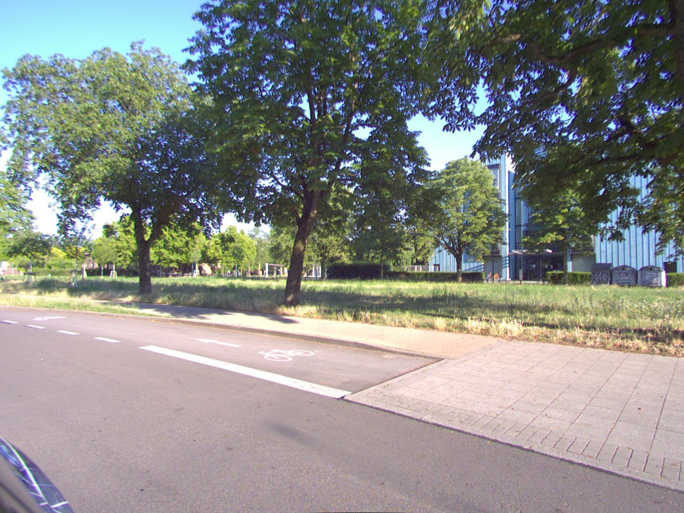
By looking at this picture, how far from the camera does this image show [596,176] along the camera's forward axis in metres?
12.2

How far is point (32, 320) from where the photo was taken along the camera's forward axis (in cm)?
1330

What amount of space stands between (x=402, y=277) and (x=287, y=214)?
3324cm

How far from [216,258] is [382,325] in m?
70.9

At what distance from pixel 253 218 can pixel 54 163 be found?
951cm

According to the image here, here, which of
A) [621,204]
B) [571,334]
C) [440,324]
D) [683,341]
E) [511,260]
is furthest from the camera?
[511,260]

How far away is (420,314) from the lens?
10.9m

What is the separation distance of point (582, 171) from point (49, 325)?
14594mm

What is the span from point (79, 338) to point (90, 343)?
1107mm

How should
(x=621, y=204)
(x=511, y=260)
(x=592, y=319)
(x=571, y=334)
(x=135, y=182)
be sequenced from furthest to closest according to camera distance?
(x=511, y=260), (x=135, y=182), (x=621, y=204), (x=592, y=319), (x=571, y=334)

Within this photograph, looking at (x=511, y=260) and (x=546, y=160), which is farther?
(x=511, y=260)

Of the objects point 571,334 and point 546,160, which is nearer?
point 571,334

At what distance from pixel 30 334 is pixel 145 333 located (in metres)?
2.68

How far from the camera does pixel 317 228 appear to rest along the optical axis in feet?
53.1

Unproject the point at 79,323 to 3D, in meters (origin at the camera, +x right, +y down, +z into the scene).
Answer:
(-7.23, 1.81, 12.19)

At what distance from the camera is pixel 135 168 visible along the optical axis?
57.1 ft

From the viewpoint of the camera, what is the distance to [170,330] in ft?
33.6

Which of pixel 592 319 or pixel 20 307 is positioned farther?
pixel 20 307

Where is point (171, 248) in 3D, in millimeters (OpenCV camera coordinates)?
(-26512, -1186, 68042)

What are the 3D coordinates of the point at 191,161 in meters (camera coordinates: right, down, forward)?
(-6.54, -4.03, 18.99)

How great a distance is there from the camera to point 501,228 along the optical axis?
36571 millimetres

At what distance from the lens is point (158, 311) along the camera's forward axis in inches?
559

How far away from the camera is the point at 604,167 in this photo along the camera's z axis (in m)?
10.0
